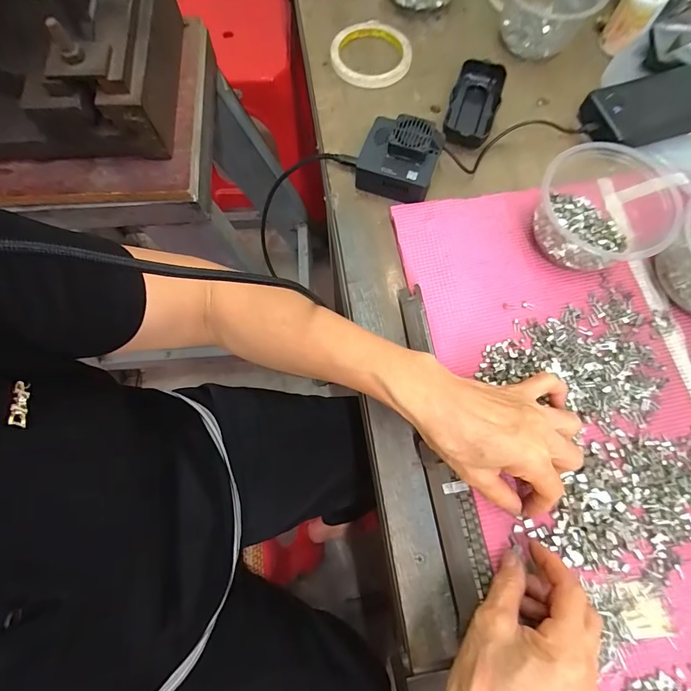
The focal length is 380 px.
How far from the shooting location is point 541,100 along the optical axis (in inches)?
17.53

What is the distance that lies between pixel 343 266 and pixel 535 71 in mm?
354

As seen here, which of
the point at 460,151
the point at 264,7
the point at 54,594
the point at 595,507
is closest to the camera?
the point at 54,594

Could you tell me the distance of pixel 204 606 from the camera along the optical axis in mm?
367

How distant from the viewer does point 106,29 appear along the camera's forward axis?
405 millimetres

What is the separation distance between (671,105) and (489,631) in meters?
0.543

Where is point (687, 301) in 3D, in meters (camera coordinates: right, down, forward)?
(0.308, -0.039, 0.337)

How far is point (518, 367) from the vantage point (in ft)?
1.089

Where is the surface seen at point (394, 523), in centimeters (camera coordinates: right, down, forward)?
(4.1, 14.9, 31.5)

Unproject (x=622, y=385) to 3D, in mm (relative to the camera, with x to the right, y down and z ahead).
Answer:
(244, 35, 331)

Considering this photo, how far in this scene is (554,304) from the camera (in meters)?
0.356

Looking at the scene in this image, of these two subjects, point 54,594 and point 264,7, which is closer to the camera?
point 54,594

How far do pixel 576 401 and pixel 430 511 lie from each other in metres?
0.157

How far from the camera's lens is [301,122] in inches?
34.60

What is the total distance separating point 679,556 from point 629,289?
0.230 m

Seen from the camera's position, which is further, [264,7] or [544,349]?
[264,7]

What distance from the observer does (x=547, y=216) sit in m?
0.358

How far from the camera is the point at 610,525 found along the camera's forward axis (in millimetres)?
295

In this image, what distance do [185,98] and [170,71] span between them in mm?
111

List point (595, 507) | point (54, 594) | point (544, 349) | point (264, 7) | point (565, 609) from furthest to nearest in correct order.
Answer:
point (264, 7) → point (544, 349) → point (595, 507) → point (565, 609) → point (54, 594)

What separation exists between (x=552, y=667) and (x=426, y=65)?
576mm

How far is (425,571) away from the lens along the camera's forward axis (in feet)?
0.997

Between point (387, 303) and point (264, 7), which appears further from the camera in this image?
point (264, 7)
